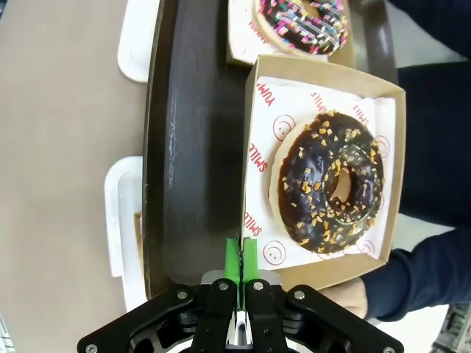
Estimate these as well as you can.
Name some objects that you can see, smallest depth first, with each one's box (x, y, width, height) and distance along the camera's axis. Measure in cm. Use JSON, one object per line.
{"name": "sprinkled donut", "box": [255, 0, 92, 56], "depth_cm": 19.2}
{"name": "cardboard donut box", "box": [226, 0, 129, 68], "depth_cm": 19.7}
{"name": "white plastic tray", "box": [105, 157, 41, 155], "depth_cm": 36.5}

